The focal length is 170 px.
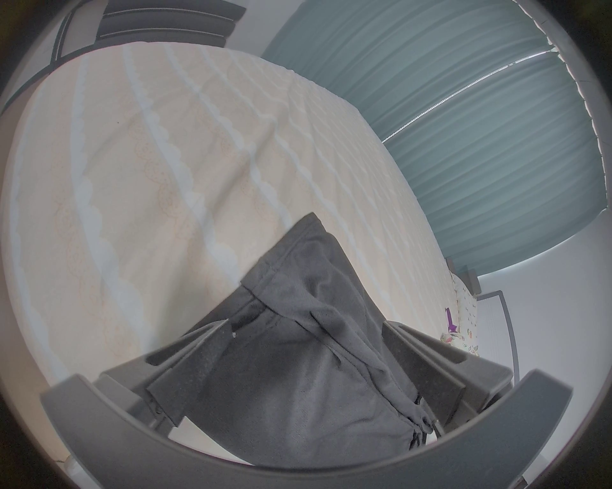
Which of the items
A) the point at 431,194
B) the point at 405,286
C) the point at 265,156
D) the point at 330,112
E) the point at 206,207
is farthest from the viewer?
the point at 431,194

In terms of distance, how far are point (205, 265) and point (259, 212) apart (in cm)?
7.0

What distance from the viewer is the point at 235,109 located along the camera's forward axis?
17.5 cm

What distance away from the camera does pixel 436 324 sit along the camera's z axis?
42.5 cm

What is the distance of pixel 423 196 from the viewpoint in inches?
49.29

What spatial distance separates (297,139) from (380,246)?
233mm

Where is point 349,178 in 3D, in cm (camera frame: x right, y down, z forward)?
(8.7, -12.9, 30.2)

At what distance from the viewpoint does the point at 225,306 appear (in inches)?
3.98

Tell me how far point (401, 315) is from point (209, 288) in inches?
12.30

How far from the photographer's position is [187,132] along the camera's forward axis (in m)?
0.121

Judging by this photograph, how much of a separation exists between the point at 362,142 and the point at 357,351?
624 mm

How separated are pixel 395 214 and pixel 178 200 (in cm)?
48.3

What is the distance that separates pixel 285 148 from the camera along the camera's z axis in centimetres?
20.8

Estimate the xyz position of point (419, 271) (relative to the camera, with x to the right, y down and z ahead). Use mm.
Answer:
(343, 81, 431)

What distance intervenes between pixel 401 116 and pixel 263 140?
4.828 feet

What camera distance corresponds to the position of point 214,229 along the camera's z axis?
117mm

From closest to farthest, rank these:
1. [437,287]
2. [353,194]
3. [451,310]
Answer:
[353,194], [437,287], [451,310]

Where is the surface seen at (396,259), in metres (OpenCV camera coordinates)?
(0.196, 0.031, 0.326)

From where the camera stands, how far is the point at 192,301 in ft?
0.299

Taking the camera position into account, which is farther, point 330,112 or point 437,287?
point 437,287

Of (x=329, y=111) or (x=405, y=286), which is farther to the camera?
(x=329, y=111)

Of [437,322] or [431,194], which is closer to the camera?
[437,322]

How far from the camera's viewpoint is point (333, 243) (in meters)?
0.173
